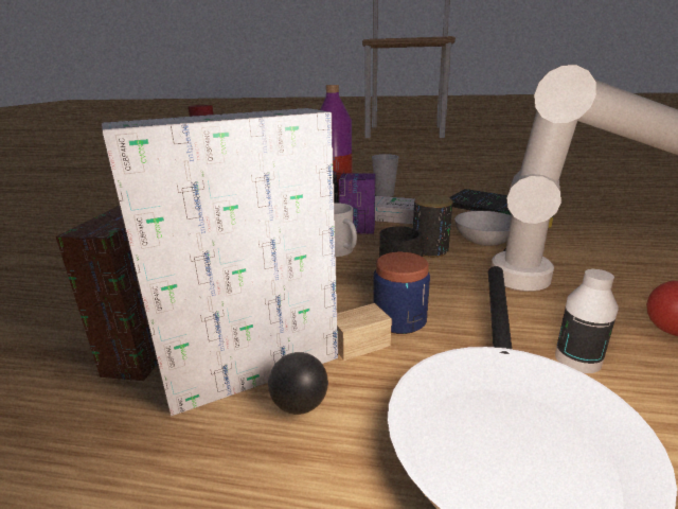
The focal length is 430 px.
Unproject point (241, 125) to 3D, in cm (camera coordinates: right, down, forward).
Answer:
(-9.2, -12.1, 40.1)

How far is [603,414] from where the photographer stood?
0.432 metres

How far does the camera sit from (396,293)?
1.902 feet

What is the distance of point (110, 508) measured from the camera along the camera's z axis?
1.244ft

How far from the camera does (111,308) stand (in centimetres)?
49.1

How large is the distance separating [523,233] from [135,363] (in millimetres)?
602

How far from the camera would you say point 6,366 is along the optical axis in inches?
22.26

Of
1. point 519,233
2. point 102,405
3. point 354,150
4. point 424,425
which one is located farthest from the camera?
point 354,150

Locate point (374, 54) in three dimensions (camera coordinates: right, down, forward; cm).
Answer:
(20.0, -112.6, 240.5)

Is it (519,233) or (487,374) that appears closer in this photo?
(487,374)

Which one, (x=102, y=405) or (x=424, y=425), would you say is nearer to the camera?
(x=424, y=425)

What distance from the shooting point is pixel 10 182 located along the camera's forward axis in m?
1.499

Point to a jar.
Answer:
(403, 291)

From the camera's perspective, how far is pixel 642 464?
1.237 ft

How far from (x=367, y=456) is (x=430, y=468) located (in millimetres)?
62

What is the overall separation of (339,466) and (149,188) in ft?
1.037

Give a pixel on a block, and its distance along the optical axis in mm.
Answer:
(362, 331), 555 mm

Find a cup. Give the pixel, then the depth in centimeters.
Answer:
(385, 174), 119.8 centimeters

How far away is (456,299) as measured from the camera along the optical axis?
69.7cm

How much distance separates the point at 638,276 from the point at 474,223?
12.75 inches

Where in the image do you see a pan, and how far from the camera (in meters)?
(522, 432), 0.441 meters
